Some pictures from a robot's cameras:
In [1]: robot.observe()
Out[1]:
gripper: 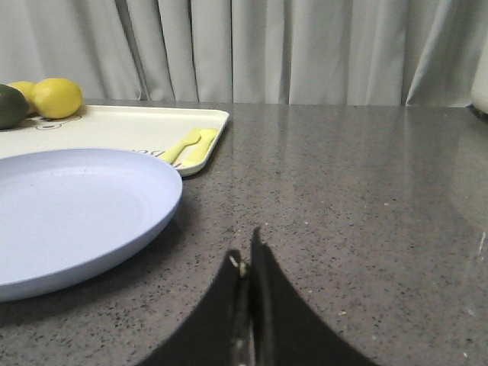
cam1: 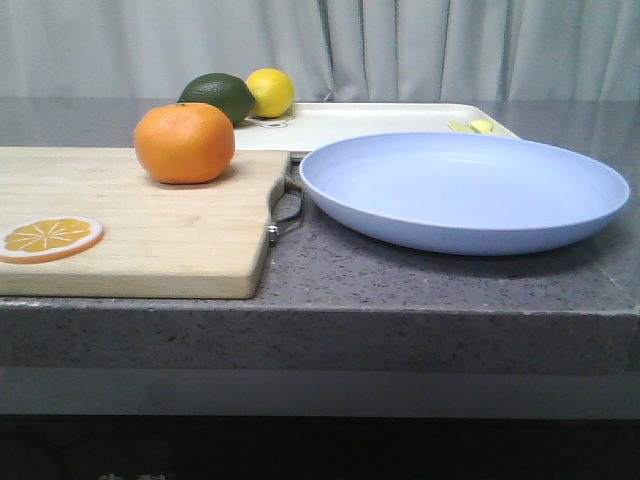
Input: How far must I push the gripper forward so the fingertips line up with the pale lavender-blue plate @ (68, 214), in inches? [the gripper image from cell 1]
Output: approximately 7.8 inches
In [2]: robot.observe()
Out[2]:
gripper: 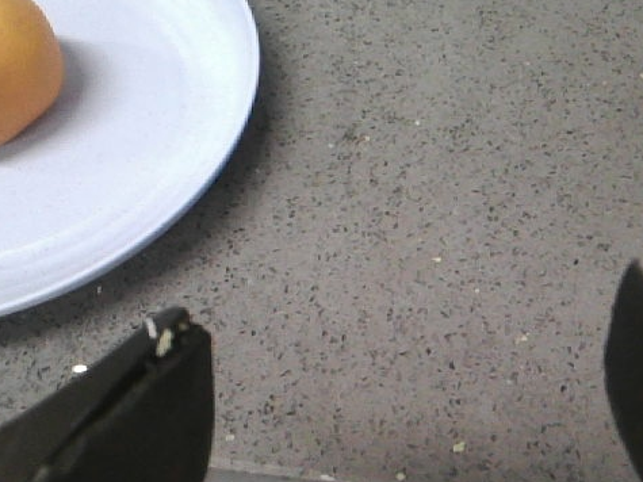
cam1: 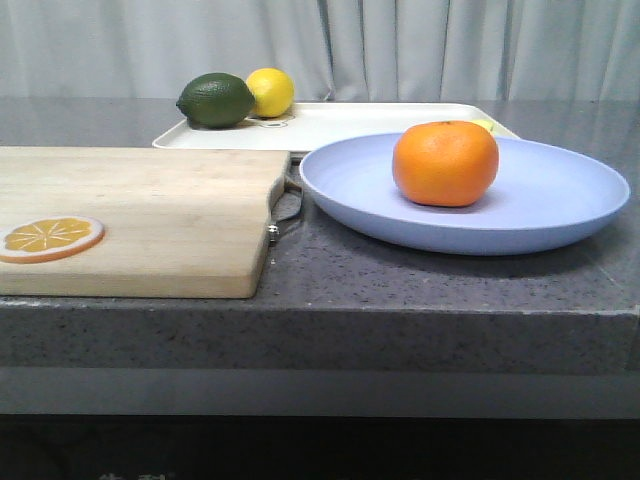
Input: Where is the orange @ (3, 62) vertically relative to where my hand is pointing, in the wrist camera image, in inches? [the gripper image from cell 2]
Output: up: 0.8 inches
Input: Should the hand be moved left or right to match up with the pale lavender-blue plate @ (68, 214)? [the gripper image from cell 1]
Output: left
